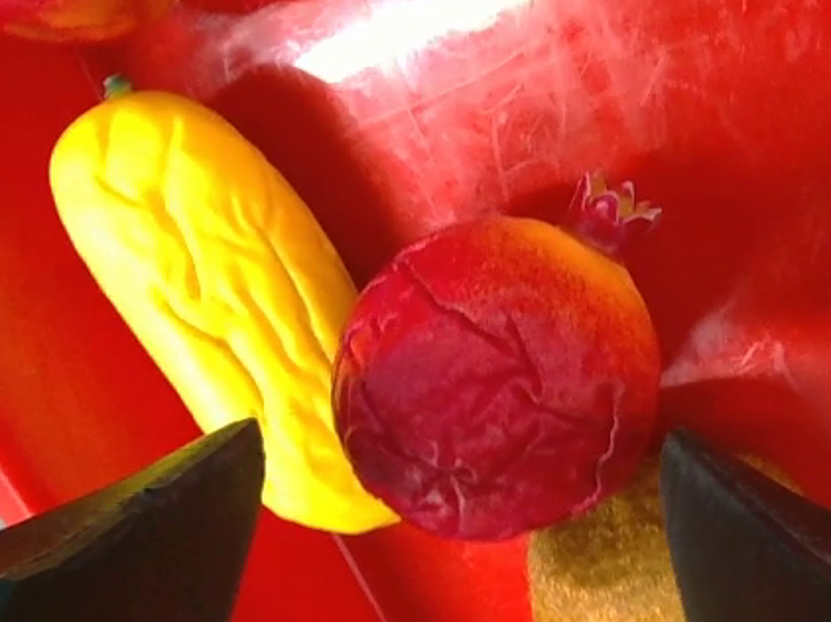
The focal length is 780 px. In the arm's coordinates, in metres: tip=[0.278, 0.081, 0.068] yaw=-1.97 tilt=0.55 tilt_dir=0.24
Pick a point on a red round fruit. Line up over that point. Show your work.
Red round fruit: pixel (497, 374)
Going straight down, the gripper lands at: (456, 442)
Gap right in the picture ~ 0.011 m
Gap up in the picture ~ 0.019 m
Picture right, in the arm's axes = (cos(yaw), sin(yaw)) = (cos(-1.97), sin(-1.97)) = (-0.389, -0.921)
Picture up, in the arm's axes = (-sin(yaw), cos(yaw)) = (0.921, -0.389)
Move = gap right * picture right + gap up * picture up = 0.011 * (-0.389, -0.921) + 0.019 * (0.921, -0.389) = (0.013, -0.018) m
New position = tip + move = (0.278, 0.081) + (0.013, -0.018) = (0.291, 0.063) m
Length of the move = sqrt(0.013**2 + (-0.018)**2) = 0.022 m
Lined up already (within 0.02 m)? 0.022 >= 0.02, so no
